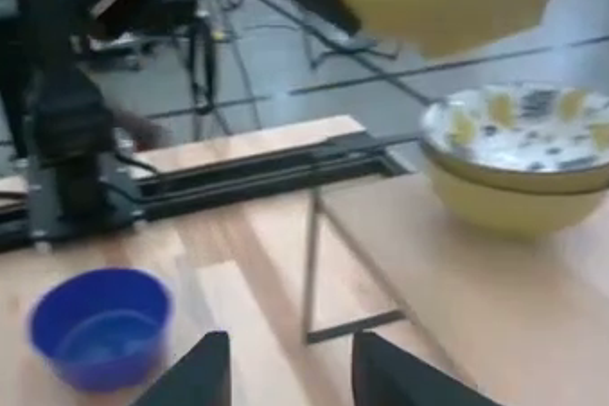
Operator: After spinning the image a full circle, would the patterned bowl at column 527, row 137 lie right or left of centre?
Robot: right
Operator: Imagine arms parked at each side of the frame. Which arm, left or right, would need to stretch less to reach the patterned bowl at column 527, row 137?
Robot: right
